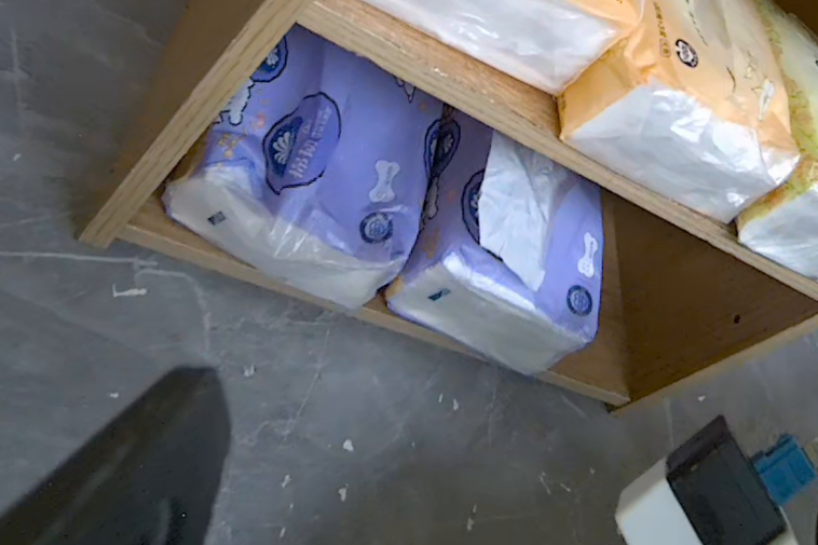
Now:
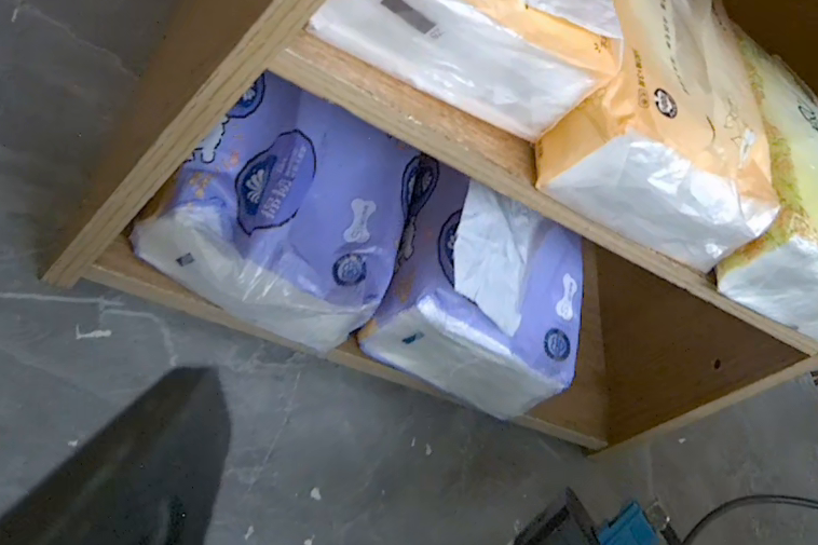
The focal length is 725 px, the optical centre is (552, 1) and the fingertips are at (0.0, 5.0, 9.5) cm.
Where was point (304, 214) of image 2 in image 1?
[331, 173]
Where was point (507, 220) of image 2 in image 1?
[529, 179]
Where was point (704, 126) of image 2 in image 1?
[724, 77]
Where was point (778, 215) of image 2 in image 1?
[798, 164]
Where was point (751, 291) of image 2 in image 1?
[772, 241]
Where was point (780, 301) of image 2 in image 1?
[801, 251]
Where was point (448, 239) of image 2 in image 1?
[471, 197]
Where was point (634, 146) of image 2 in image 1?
[656, 94]
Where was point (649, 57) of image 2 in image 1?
[669, 10]
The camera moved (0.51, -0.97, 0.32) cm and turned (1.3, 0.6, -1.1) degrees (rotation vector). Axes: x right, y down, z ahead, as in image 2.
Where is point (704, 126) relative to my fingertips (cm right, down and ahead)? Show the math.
In image 1: (724, 77)
Lens distortion: small, but non-square pixels can throw off triangulation
Depth by eye ≈ 27.1 cm
Right of the camera ≈ 5.7 cm
Down from the camera ≈ 4.4 cm
From the fingertips = (right, down, depth) - fingertips = (5.7, 4.4, 27.1) - (0.0, 5.0, 9.5) = (5.7, -0.6, 17.6) cm
If I closed now, would that point be between the fingertips? no
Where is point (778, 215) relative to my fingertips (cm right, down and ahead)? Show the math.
In image 1: (798, 164)
Lens distortion: small, but non-square pixels can throw off triangulation
Depth by eye ≈ 29.5 cm
Right of the camera ≈ 9.2 cm
Down from the camera ≈ 8.1 cm
From the fingertips = (right, down, depth) - fingertips = (9.2, 8.1, 29.5) - (0.0, 5.0, 9.5) = (9.2, 3.1, 20.0) cm
If I closed now, would that point be between the fingertips? no
